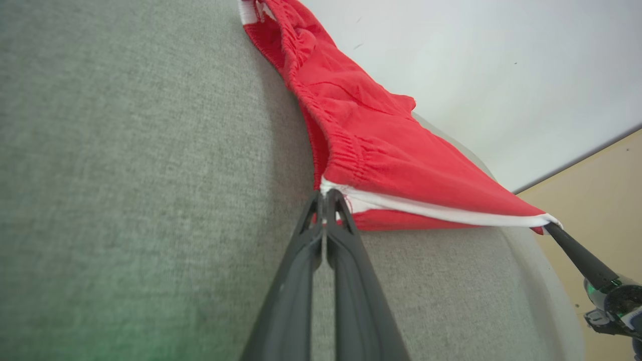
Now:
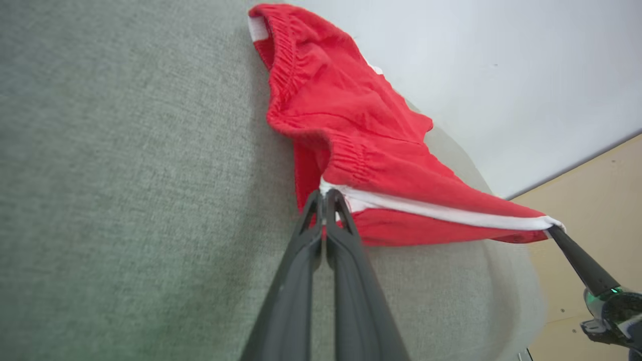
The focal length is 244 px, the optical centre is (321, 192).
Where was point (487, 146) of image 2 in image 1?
[486, 157]
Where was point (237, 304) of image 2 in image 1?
out of view
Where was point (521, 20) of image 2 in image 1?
[531, 33]
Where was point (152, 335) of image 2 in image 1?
out of view
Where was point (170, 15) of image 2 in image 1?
[119, 205]
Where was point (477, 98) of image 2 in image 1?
[480, 112]
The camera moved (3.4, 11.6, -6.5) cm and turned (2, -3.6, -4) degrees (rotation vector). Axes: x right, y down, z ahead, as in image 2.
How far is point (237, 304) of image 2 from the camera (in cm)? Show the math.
Same point in image 1: out of view, so can't triangulate
Estimated depth: about 11.3 cm
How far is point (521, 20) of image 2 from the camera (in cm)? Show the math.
Same point in image 1: (531, 33)
Lens distortion: too large to triangulate
Estimated depth: about 54.6 cm
